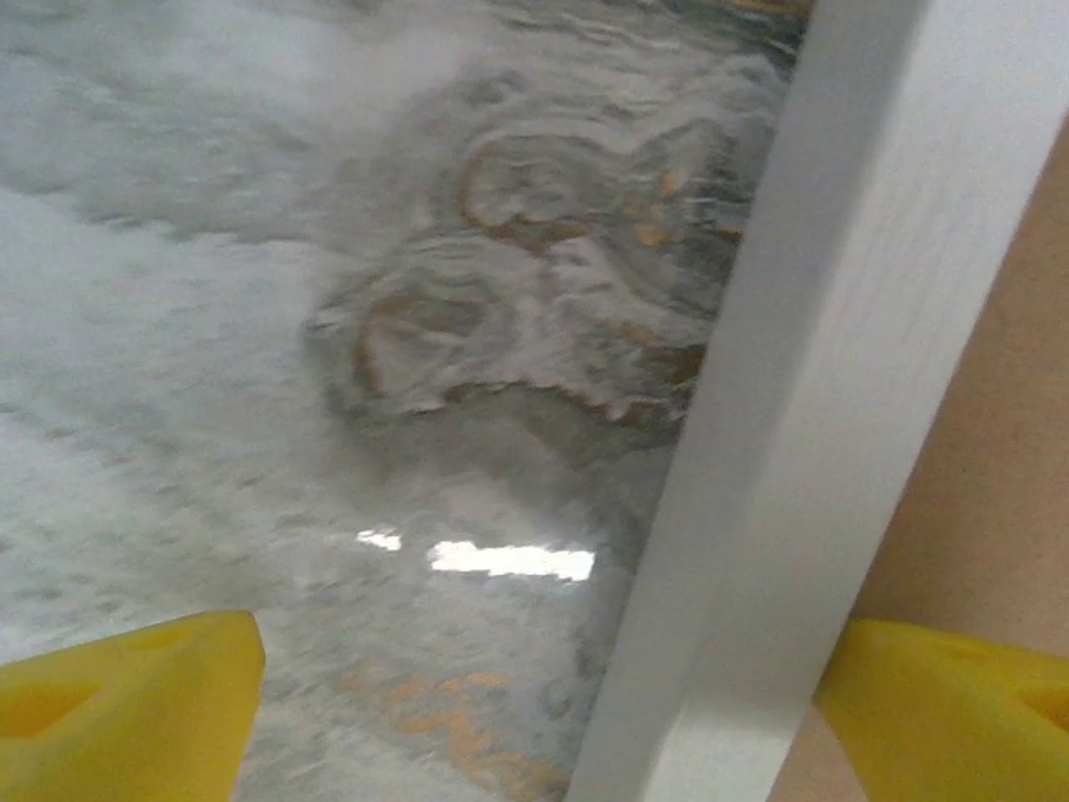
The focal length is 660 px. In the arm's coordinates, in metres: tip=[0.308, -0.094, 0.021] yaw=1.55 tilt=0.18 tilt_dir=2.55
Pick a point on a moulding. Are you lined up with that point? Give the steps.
Moulding: pixel (834, 335)
Spot straight below the gripper: (544, 596)
Gap right in the image ≈ 0.030 m
Gap up in the image ≈ 0.047 m
Image right, in the arm's axes = (cos(yaw), sin(yaw)) = (cos(1.55), sin(1.55)) = (0.021, 1.000)
Image up, in the arm's axes = (-sin(yaw), cos(yaw)) = (-1.000, 0.021)
Move = gap right × image right + gap up × image up = 0.030 × (0.021, 1.000) + 0.047 × (-1.000, 0.021) = (-0.046, 0.031) m
Target = tip + move = (0.308, -0.094) + (-0.046, 0.031) = (0.262, -0.063) m
Distance to move = √((-0.046)² + 0.031²) = 0.055 m
Lined up (within 0.02 m)? 0.055 ≥ 0.02, so no
